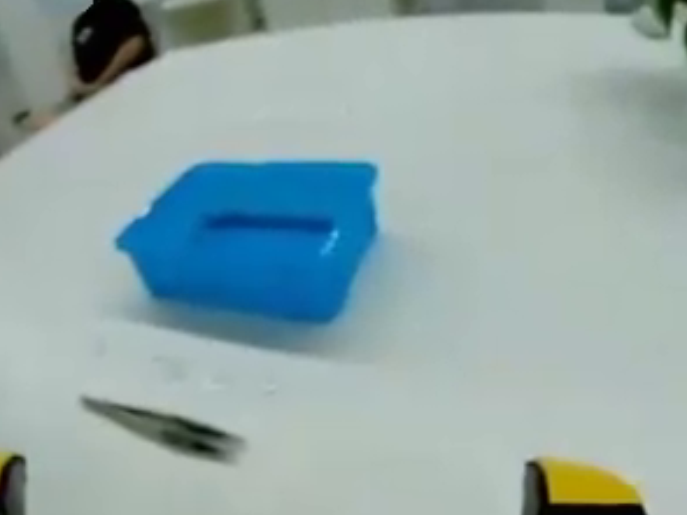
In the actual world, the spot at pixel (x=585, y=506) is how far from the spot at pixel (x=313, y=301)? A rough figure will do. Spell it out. twenty-two centimetres
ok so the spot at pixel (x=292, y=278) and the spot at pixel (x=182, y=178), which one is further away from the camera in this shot the spot at pixel (x=182, y=178)
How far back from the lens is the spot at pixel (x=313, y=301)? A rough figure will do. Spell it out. thirty-one centimetres
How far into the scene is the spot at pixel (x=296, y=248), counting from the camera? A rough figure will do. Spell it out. thirty-nine centimetres
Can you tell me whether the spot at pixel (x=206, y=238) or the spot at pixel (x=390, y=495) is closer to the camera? the spot at pixel (x=390, y=495)
